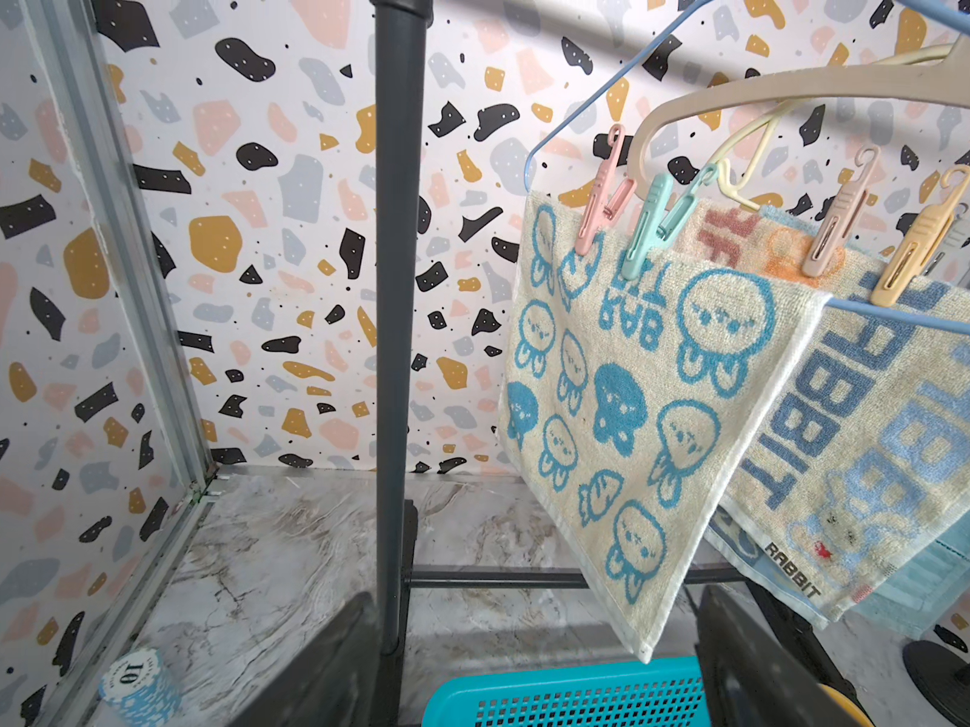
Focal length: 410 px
| side offset the pink clothespin at pixel (596, 206) | Right: 4 centimeters. |
| end effector to the striped RABBIT towel at pixel (904, 428) axial | 16 centimeters. |
| the pink clothespin at pixel (596, 206) depth estimate | 29 centimeters. |
